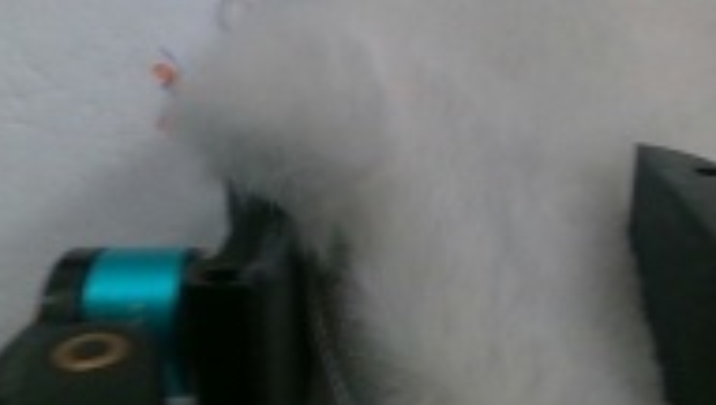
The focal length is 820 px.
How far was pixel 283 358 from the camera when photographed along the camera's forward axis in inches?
3.23

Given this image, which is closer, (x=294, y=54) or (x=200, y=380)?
(x=200, y=380)

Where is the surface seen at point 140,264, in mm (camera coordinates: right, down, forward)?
(-21, 6, 80)

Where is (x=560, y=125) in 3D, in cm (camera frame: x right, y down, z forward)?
(2.9, -1.1, 11.5)

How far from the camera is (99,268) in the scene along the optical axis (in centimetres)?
8.0

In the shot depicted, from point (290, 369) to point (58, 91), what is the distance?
0.193ft

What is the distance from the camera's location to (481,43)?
119 millimetres

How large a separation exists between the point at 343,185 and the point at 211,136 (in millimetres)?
17

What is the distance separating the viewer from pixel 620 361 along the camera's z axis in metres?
0.095

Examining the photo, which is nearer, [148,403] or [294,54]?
[148,403]

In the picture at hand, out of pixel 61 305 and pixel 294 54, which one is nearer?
pixel 61 305

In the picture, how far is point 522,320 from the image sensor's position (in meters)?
0.096

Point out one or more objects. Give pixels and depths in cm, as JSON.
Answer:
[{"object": "white fluffy plush", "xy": [582, 223], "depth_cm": 10.5}]

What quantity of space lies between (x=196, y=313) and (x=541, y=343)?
0.138ft

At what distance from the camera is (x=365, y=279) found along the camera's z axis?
9.4 centimetres

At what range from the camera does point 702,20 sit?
0.134 meters

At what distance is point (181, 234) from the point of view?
104 millimetres

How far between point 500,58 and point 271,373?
6.2 cm
